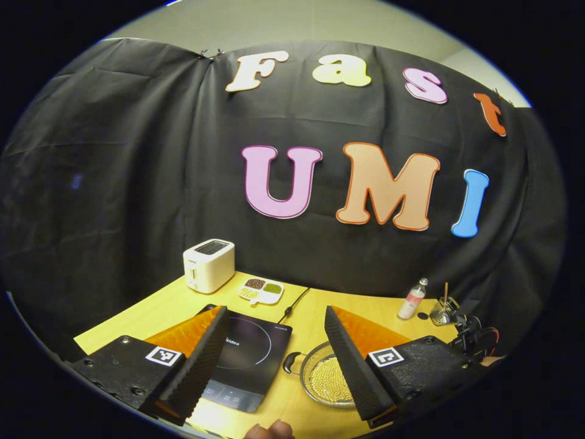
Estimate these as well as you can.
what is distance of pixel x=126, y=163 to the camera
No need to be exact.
Approx. 52 centimeters
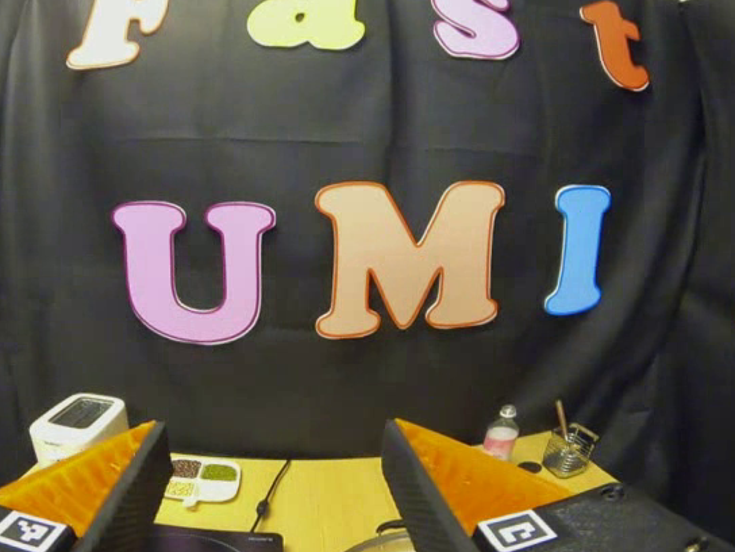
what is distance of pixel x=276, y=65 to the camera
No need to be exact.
Approx. 70 centimeters
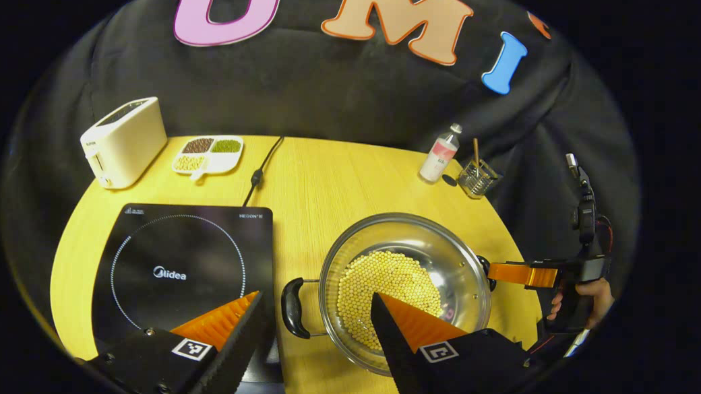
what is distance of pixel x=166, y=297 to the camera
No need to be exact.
Approx. 15 centimeters
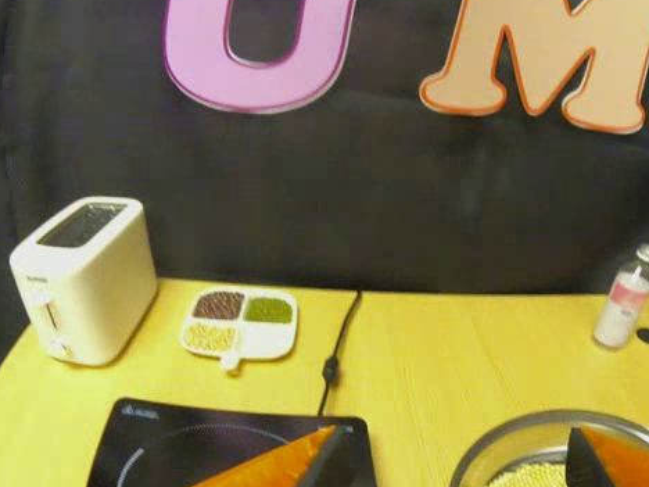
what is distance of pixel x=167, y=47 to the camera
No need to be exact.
Approx. 54 centimeters
